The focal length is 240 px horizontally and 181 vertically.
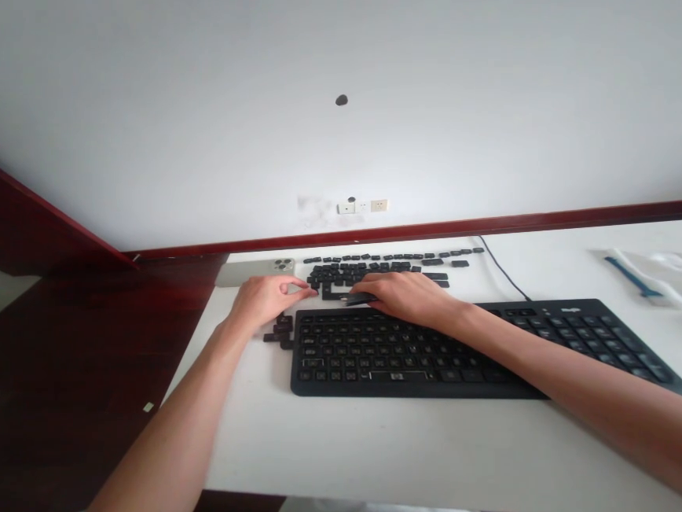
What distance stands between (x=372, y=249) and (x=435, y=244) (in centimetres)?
12.5

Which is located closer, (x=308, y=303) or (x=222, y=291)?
(x=308, y=303)

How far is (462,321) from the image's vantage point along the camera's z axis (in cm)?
29.6

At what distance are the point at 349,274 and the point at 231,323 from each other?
0.231 m

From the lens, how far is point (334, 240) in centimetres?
156.5

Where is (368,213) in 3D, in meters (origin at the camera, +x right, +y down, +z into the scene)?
(0.146, -0.314, 1.377)

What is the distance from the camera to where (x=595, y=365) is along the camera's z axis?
10.07 inches

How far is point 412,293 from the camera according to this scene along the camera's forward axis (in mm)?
324

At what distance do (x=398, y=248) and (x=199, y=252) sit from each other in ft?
5.683

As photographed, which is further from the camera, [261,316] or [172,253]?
[172,253]

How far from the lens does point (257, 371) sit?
0.330m

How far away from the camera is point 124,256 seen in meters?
1.591

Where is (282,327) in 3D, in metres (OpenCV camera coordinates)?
(-0.094, 0.150, 0.380)

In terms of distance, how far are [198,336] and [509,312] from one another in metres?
0.480

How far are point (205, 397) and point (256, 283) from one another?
0.189 metres

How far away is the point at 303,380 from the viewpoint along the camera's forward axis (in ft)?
1.039

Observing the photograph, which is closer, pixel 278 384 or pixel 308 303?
pixel 278 384

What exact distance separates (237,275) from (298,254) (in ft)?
0.456

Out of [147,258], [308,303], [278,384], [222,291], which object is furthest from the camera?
[147,258]

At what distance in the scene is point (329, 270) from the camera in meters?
0.471

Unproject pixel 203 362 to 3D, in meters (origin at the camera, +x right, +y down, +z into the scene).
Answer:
(-0.173, 0.176, 0.289)

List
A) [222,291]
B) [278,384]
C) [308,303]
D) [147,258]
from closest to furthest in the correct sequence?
[278,384], [308,303], [222,291], [147,258]

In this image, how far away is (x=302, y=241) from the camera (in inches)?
63.33
